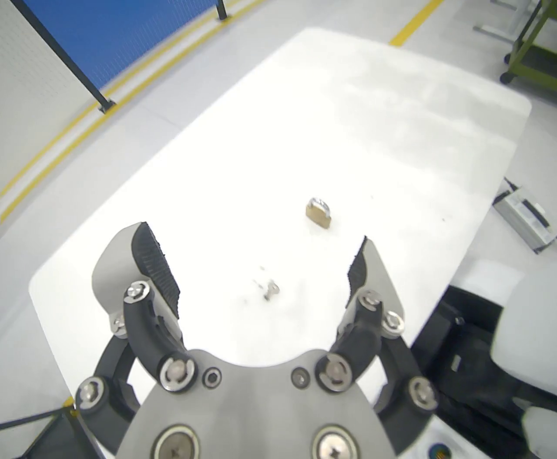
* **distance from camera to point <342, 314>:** 290 mm
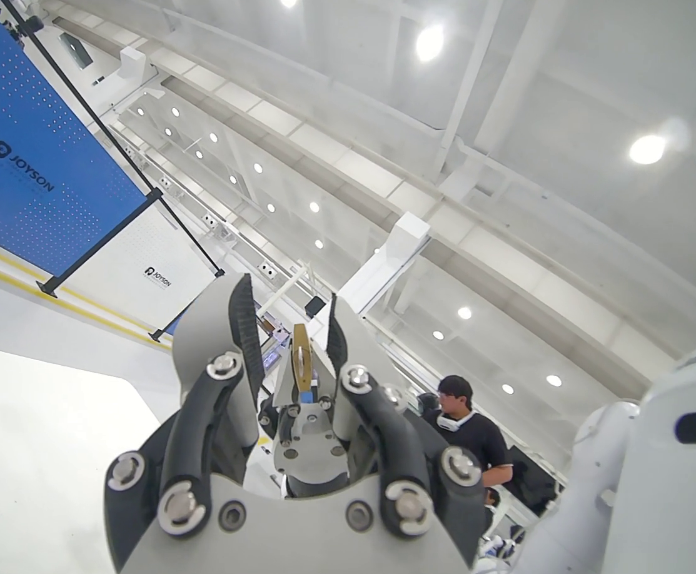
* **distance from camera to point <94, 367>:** 1636 mm
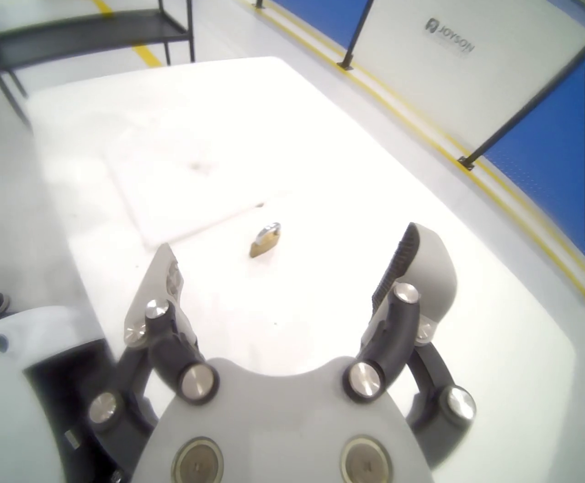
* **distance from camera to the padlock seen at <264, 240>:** 290 mm
